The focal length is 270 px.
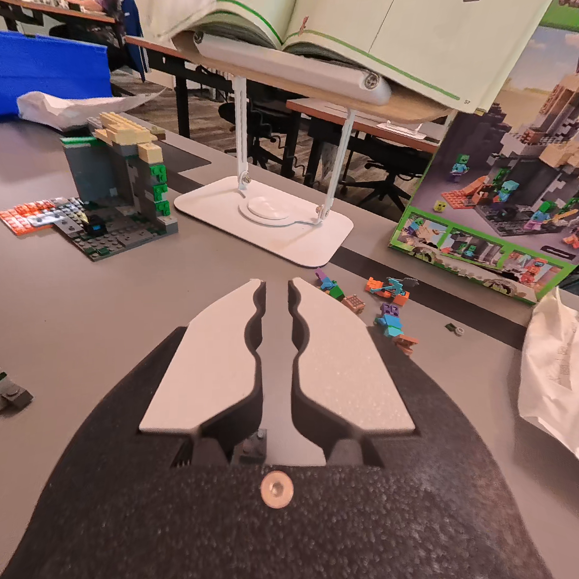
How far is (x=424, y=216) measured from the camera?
35.6 cm

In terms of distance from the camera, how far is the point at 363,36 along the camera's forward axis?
0.742ft

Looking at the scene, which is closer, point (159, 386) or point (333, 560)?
point (333, 560)

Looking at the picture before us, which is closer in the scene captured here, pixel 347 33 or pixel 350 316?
pixel 350 316

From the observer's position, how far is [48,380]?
6.50 inches

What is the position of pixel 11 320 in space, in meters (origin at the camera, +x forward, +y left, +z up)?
(0.191, 0.207, -0.024)

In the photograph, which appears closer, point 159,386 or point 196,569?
point 196,569

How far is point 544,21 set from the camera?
0.251 m

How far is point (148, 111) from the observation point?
3385 mm

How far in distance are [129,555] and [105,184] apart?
0.378 m

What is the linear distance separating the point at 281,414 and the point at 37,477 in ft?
0.443

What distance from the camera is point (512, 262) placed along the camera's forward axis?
1.112 feet

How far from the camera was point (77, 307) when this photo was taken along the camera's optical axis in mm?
212

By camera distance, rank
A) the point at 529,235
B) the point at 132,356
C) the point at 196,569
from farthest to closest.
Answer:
the point at 529,235 > the point at 132,356 > the point at 196,569

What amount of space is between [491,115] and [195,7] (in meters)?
0.303

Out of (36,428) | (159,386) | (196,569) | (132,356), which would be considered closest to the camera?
(196,569)

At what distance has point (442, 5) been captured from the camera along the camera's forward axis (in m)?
0.217

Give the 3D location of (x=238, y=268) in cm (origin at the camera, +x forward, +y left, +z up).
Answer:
(29.0, 5.6, 2.1)

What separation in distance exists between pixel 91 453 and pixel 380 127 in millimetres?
1594

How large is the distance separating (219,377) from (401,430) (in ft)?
0.157

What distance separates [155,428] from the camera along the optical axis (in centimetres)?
6.1

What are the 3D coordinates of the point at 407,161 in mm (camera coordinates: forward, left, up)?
(1450, -601, 650)

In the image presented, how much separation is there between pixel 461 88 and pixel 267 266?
0.723 feet
